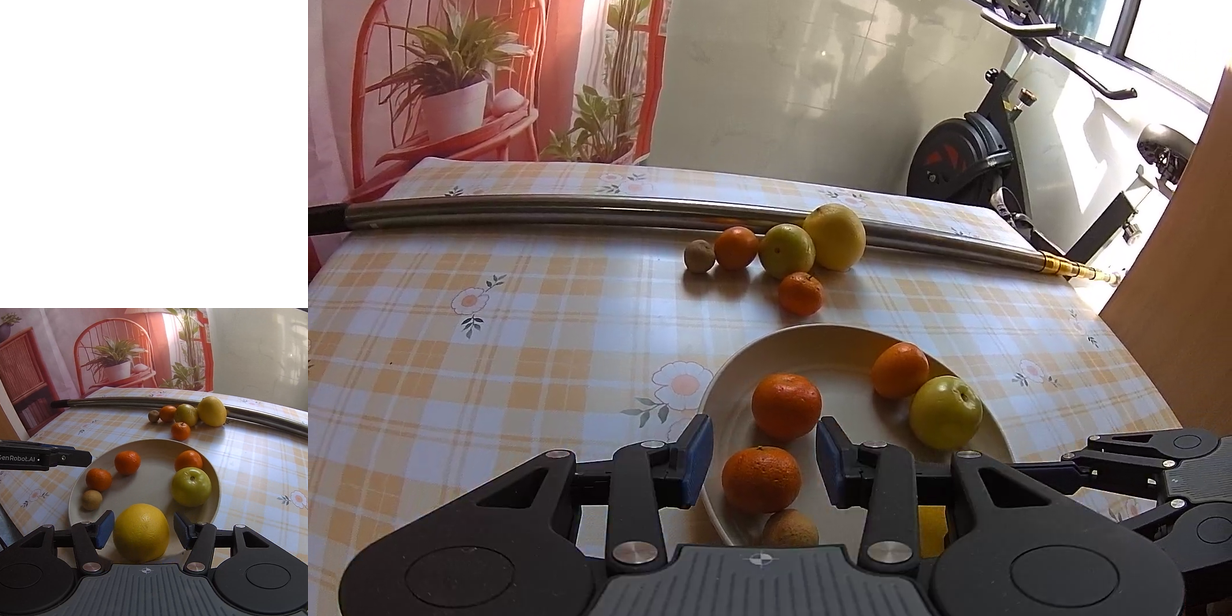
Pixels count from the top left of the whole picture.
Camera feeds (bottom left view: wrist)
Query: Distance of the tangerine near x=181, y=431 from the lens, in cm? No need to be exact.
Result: 30 cm
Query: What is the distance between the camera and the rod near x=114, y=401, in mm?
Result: 469 mm
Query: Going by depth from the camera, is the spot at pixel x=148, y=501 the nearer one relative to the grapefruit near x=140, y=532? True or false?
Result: false
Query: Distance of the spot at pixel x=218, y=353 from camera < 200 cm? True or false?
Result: true
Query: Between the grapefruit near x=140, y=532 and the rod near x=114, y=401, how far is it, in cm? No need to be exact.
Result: 43 cm
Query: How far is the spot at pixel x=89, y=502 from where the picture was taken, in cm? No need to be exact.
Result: 21 cm
